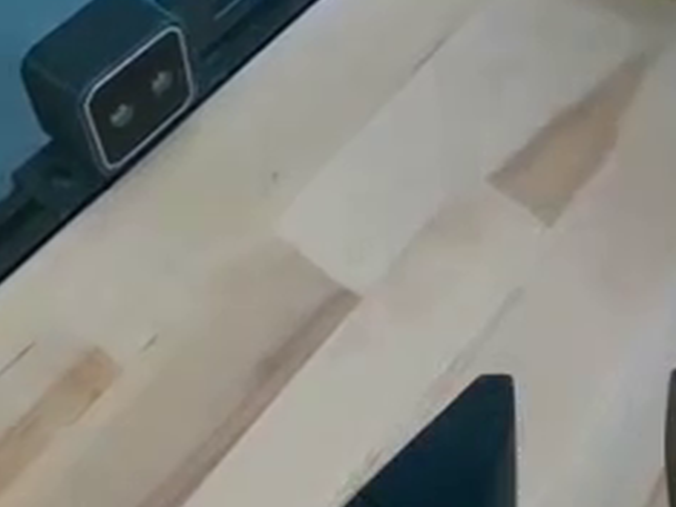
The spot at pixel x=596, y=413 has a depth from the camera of 325mm.
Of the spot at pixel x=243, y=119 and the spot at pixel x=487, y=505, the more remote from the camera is the spot at pixel x=243, y=119.
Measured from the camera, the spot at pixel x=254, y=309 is 333mm away.
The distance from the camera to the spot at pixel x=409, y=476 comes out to 78mm.
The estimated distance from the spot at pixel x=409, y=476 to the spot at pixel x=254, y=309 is 257mm.
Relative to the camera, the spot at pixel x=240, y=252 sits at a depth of 341mm.
